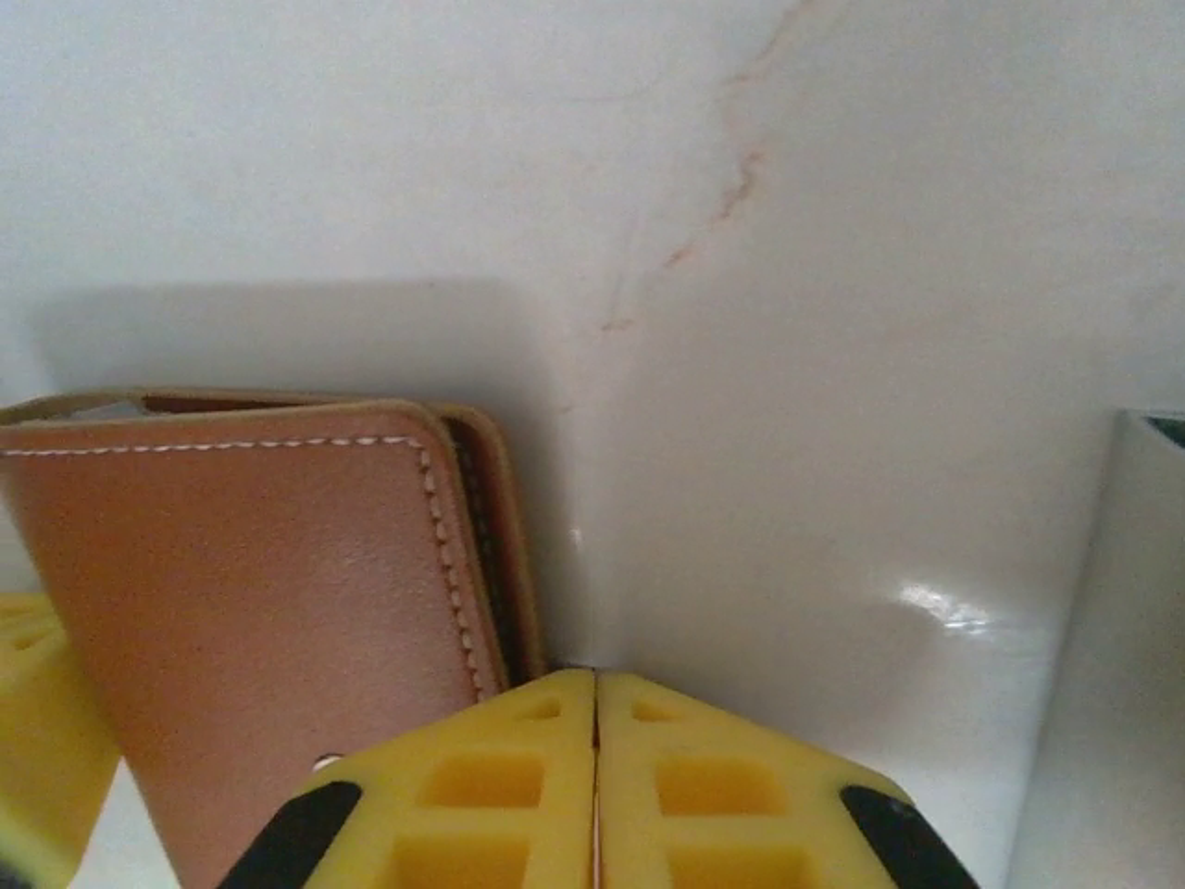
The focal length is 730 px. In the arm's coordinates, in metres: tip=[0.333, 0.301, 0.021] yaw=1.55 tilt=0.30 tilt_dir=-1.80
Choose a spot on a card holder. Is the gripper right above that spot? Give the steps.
Card holder: at (286, 575)
Where the gripper would land: (611, 677)
Gap right in the image ~ -0.036 m
Gap up in the image ~ 0.019 m
Image right, in the arm's axes = (cos(yaw), sin(yaw)) = (cos(1.55), sin(1.55)) = (0.021, 1.000)
Image up, in the arm's axes = (-sin(yaw), cos(yaw)) = (-1.000, 0.021)
Move = gap right * image right + gap up * image up = -0.036 * (0.021, 1.000) + 0.019 * (-1.000, 0.021) = (-0.020, -0.036) m
Target = tip + move = (0.333, 0.301) + (-0.020, -0.036) = (0.313, 0.265) m
Distance to move = sqrt((-0.020)**2 + (-0.036)**2) = 0.041 m
Lined up (within 0.02 m)? 0.041 >= 0.02, so no
